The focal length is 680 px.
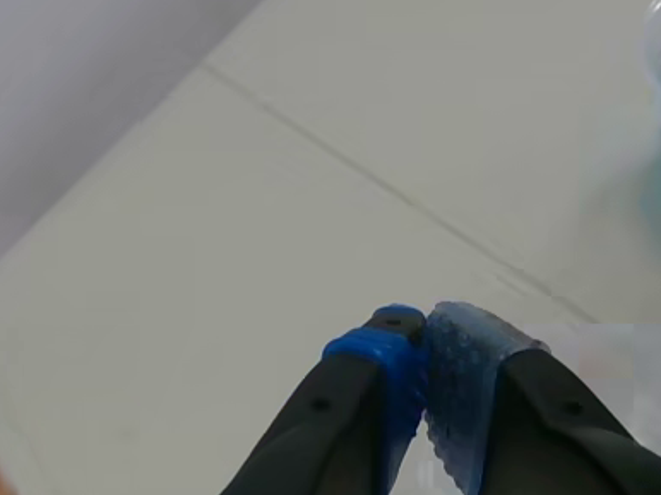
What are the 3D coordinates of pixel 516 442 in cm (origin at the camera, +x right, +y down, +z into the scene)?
(2.7, 2.8, 9.4)

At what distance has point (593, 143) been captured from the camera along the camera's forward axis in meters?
0.350

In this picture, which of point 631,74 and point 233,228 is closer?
point 631,74

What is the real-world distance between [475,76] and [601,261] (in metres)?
0.151

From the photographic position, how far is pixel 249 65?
503mm

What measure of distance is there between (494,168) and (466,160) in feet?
0.058

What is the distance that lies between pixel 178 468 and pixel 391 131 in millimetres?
228

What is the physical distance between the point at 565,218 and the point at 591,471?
0.905ft

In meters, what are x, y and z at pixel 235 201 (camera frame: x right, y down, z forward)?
(-0.059, -0.028, 0.434)

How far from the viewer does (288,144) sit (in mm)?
442

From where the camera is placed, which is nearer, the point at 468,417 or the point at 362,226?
the point at 468,417

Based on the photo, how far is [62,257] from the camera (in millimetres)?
473

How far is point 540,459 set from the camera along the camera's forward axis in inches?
3.40

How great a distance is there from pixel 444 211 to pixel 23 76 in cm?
41.2

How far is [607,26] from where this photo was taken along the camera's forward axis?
1.273 ft

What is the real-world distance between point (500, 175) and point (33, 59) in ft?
1.401

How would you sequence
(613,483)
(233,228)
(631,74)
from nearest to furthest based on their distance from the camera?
(613,483) → (631,74) → (233,228)

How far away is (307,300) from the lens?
1.215ft

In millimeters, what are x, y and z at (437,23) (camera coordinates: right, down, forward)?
(70, -144, 446)

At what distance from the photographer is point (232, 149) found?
461 mm

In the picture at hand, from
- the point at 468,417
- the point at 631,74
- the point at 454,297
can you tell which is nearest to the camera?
the point at 468,417

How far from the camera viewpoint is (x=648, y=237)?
310 millimetres
